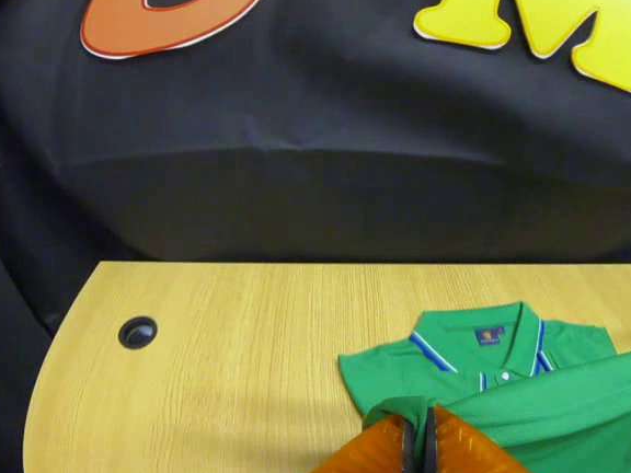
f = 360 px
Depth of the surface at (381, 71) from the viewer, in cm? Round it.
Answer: Roughly 34 cm
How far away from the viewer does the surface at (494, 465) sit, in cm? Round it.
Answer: Roughly 7 cm
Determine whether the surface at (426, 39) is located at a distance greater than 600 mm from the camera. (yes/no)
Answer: No
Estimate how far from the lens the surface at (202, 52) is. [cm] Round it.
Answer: Roughly 33 cm
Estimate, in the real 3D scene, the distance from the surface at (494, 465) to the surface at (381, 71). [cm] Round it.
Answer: Roughly 39 cm
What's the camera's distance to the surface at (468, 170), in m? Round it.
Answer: Roughly 0.39 m
